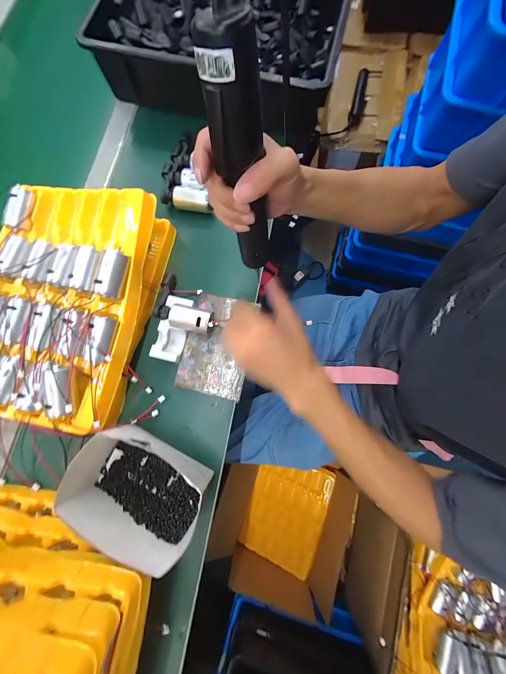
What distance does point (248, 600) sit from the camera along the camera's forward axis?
687mm

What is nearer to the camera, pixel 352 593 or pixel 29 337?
pixel 29 337

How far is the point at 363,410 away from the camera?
1.514 feet

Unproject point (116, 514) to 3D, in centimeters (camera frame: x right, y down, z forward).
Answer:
(-17.4, 22.6, 32.6)

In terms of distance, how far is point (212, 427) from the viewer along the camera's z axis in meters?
0.372

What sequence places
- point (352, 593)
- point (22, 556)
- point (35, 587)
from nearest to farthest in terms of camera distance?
1. point (35, 587)
2. point (22, 556)
3. point (352, 593)

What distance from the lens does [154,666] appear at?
0.300 meters

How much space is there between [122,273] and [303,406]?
0.281 meters

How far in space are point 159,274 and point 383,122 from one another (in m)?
0.907

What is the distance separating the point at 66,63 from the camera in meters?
0.673

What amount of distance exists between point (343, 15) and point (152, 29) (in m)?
0.315

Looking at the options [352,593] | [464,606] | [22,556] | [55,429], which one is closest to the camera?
[22,556]

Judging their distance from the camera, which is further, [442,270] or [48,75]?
[48,75]

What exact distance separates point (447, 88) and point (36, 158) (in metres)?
1.046

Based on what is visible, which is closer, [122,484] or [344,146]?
[122,484]

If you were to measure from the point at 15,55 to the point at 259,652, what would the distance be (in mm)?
1456

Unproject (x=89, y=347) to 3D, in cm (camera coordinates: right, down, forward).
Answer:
(-20.5, 1.3, 32.1)

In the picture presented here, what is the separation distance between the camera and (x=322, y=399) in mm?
268

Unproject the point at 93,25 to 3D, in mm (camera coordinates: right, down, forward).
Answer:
(-250, -487, 400)

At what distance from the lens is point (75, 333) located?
0.331 meters

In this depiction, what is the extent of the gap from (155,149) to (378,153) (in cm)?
68.4

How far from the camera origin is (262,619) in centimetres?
64.0

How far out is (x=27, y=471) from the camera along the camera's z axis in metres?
0.363
